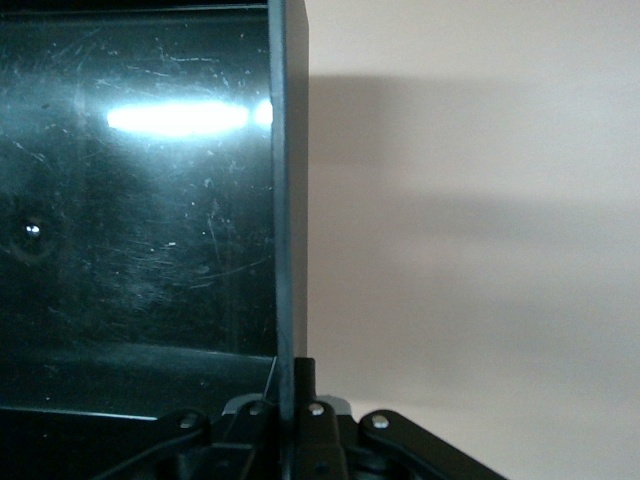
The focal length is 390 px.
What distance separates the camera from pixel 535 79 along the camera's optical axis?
266 mm

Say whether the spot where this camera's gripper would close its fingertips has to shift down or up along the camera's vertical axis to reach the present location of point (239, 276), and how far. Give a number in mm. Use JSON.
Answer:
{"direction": "up", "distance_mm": 40}

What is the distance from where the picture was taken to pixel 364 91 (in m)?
0.280

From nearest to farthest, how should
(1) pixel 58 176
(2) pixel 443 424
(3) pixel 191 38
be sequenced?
1. (3) pixel 191 38
2. (1) pixel 58 176
3. (2) pixel 443 424

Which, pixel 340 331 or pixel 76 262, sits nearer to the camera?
pixel 76 262

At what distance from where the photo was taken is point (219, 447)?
9.5 centimetres

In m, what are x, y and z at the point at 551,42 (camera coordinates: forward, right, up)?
(0.259, 0.155, 0.135)

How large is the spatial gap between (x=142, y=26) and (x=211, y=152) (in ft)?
0.228

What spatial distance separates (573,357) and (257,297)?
26.5 cm

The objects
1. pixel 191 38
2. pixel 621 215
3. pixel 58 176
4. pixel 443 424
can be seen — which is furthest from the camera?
pixel 443 424

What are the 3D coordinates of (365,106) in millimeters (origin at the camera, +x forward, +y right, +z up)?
(283, 31, 99)

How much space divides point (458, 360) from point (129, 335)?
251 mm

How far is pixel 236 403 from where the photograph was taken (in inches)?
4.99

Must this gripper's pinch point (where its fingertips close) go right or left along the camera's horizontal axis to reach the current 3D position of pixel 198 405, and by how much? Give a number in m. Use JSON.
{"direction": "left", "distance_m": 0.062}

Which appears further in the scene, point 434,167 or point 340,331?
point 340,331

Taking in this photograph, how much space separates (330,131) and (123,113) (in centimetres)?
14.2

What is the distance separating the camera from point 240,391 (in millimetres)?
224

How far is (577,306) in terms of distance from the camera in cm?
30.1

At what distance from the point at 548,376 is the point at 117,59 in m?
0.376

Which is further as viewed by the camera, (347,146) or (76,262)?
(347,146)

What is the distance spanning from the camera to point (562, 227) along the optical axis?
0.288m

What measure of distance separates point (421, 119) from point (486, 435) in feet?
0.900

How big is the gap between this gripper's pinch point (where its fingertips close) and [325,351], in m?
0.174

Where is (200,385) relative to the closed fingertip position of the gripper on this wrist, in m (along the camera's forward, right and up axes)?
(0.062, -0.061, -0.025)

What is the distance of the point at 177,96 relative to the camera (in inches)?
7.76

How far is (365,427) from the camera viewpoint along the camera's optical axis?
108 mm

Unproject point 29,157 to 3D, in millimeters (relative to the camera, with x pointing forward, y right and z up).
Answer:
(212, -162, 47)
